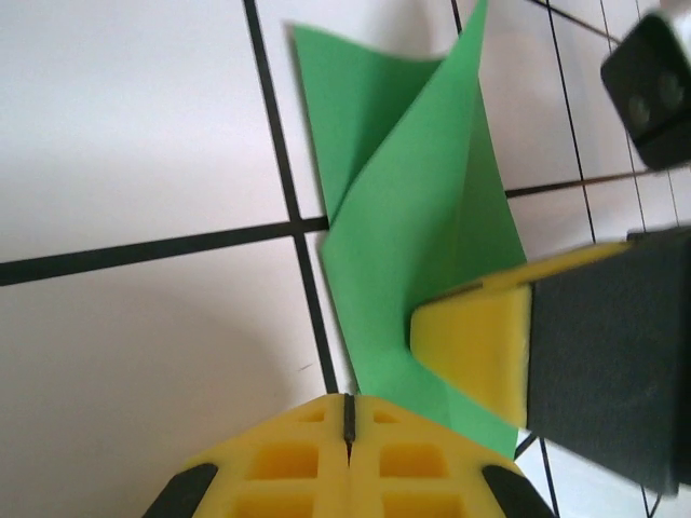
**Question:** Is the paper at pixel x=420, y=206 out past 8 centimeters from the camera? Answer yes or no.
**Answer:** yes

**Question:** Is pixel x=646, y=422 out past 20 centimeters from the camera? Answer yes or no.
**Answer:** no

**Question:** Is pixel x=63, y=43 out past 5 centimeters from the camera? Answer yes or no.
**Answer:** yes

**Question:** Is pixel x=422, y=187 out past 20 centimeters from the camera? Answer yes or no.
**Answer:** no

